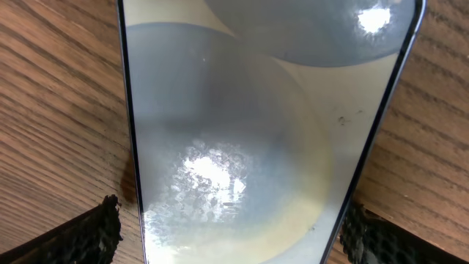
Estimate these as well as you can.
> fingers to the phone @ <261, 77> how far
The gap between the jaw tips and the phone @ <261, 77> is about 5.6 cm.
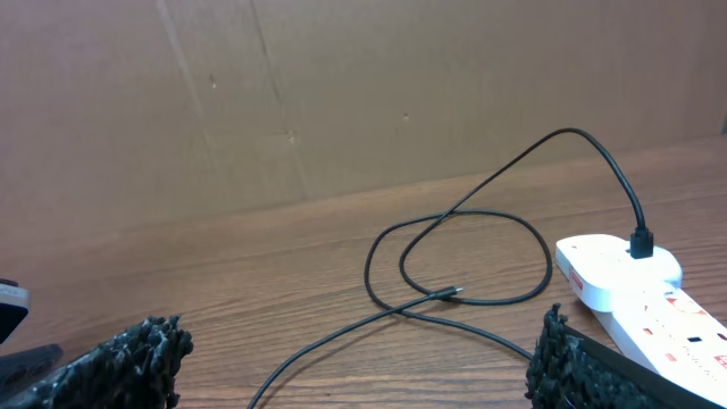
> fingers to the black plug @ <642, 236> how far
The gap between the jaw tips and the black plug @ <642, 236> is about 27.5 cm.
